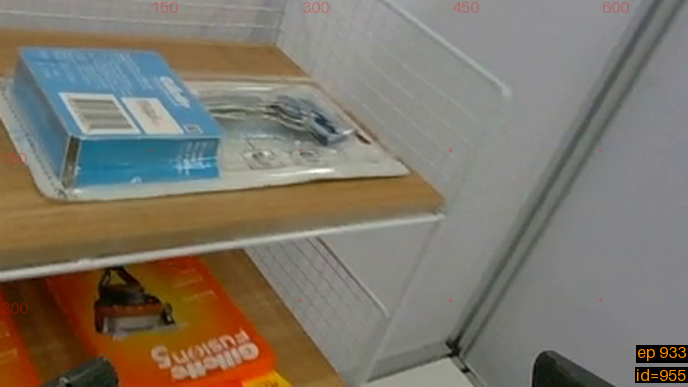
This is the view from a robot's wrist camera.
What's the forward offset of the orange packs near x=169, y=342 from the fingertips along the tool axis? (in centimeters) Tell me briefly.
Still 17.0 cm.
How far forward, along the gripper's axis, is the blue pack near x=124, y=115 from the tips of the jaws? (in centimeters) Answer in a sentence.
That'd be 17.0 cm.
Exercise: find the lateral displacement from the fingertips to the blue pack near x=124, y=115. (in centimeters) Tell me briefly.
8.4 cm to the left or so.
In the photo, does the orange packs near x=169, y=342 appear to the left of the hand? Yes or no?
Yes.
